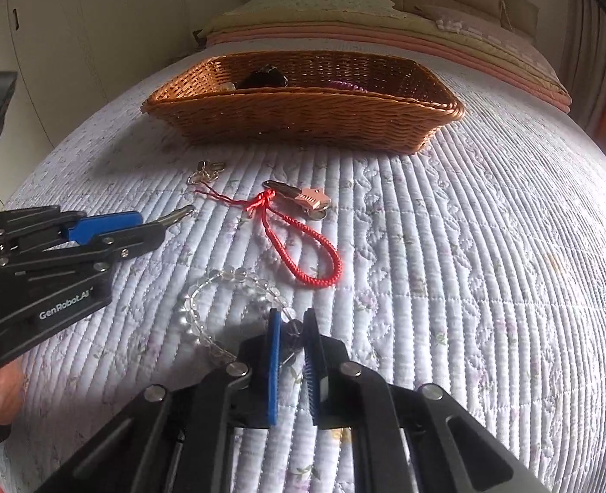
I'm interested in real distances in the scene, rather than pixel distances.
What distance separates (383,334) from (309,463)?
0.240ft

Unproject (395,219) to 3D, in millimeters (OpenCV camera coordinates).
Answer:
(63, -18, 175)

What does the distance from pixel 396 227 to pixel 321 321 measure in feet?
0.275

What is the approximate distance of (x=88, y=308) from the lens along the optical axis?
0.079 metres

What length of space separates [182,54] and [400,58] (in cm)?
179.8

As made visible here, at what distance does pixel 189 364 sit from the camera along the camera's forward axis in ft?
0.381

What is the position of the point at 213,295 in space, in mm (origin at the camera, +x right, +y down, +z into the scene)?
(-50, 27, 141)

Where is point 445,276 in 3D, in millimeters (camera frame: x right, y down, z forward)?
(88, 18, 146)

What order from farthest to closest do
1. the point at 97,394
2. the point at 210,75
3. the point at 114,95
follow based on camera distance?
the point at 114,95
the point at 210,75
the point at 97,394

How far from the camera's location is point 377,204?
0.185 metres

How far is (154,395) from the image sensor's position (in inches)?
2.40

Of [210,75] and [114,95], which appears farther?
[114,95]

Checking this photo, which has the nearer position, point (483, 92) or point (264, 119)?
point (264, 119)

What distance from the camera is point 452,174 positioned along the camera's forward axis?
0.212m

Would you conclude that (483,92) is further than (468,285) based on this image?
Yes

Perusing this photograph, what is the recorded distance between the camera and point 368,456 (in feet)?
0.148

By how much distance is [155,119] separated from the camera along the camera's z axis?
0.309m

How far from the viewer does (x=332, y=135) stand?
0.711ft

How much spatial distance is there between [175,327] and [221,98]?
164 mm

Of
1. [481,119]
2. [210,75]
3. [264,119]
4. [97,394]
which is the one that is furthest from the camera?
[481,119]

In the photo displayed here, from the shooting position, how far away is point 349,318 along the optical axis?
13.2 centimetres

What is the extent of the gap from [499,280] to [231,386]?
171 mm

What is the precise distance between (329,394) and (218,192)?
0.167 meters
